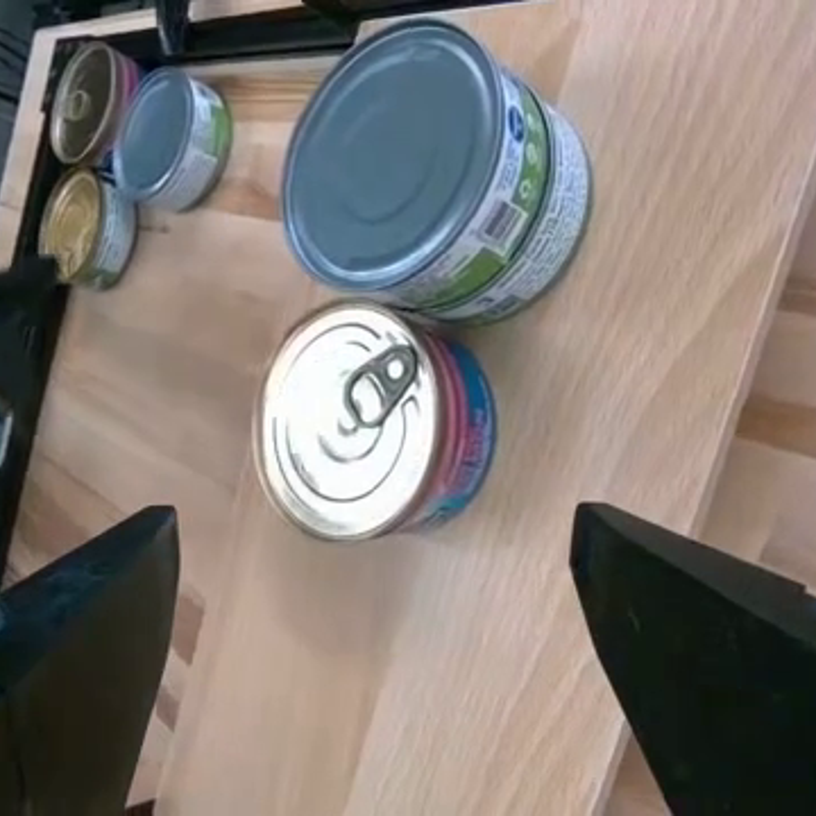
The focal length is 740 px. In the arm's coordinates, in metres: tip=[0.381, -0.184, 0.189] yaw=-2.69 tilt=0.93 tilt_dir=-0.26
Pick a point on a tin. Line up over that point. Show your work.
Tin: at (375, 406)
Spot straight below the gripper: (764, 546)
Offset right in the picture ≈ -0.088 m
Offset up in the picture ≈ 0.046 m
Picture right, in the arm's axes = (cos(yaw), sin(yaw)) = (cos(-2.69), sin(-2.69)) = (-0.900, -0.436)
Picture up, in the arm's axes = (-sin(yaw), cos(yaw)) = (0.436, -0.900)
Move = offset right * picture right + offset up * picture up = -0.088 * (-0.900, -0.436) + 0.046 * (0.436, -0.900) = (0.099, -0.003) m
Target = tip + move = (0.381, -0.184) + (0.099, -0.003) = (0.480, -0.187) m
Length of the move = sqrt(0.099^2 + (-0.003)^2) = 0.099 m
Lined up to begin with (within 0.02 m)? 0.099 >= 0.02, so no
